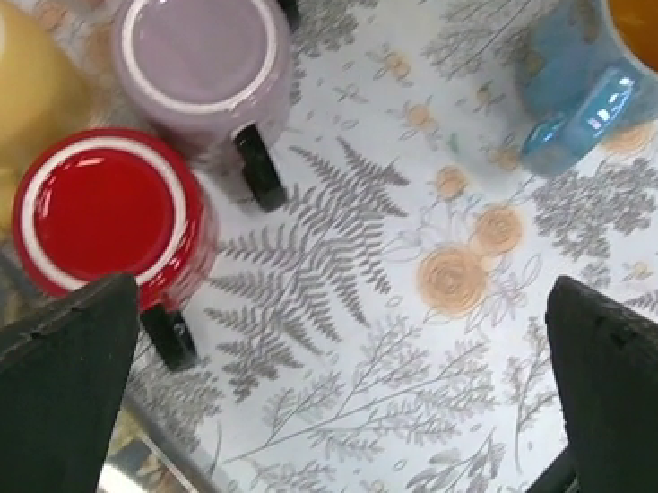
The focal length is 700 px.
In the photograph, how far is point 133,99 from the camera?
313 millimetres

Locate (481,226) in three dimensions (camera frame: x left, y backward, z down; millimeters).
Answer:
(-89, -408, -12)

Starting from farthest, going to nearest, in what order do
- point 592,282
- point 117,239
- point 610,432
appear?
point 592,282 → point 117,239 → point 610,432

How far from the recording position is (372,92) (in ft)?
1.344

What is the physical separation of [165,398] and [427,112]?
0.220m

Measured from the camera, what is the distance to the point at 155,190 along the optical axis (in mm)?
308

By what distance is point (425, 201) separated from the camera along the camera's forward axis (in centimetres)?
40.7

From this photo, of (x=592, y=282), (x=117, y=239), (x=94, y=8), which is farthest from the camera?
(x=592, y=282)

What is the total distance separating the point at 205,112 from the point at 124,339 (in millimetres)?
188

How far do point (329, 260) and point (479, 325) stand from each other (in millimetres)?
94

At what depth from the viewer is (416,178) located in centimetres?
40.7

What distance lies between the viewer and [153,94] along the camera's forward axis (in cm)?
31.1

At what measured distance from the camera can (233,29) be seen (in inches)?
12.53

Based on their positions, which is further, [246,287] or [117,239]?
[246,287]

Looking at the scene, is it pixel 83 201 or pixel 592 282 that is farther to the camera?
pixel 592 282

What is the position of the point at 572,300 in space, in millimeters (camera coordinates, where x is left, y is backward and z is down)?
(-46, -132, 10)

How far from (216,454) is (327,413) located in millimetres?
63

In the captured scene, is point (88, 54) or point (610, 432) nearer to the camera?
point (610, 432)

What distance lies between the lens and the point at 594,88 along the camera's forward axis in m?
0.315

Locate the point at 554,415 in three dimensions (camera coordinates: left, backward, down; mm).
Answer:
(-129, -403, 96)

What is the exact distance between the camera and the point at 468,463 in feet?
1.299

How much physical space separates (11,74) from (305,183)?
164mm

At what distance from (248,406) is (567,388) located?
0.275m
